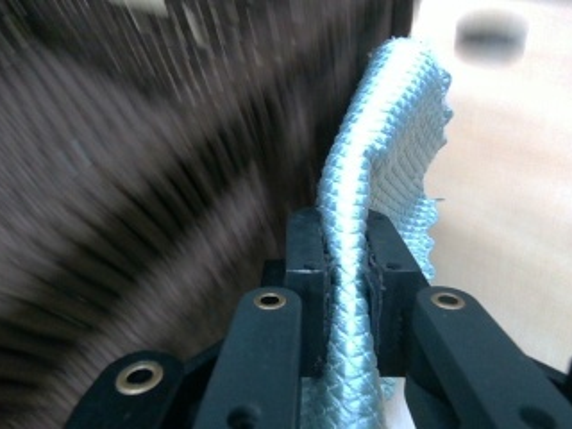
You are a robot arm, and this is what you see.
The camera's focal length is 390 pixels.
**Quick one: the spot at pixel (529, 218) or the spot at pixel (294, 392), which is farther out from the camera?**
spot at pixel (529, 218)

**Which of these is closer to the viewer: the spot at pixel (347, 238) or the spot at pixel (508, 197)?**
spot at pixel (347, 238)

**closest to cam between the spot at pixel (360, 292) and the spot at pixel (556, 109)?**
spot at pixel (360, 292)

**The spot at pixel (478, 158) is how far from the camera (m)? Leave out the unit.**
0.221

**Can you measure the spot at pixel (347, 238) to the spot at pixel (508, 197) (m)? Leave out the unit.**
0.152

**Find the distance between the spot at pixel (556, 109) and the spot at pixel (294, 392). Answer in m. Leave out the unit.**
0.265

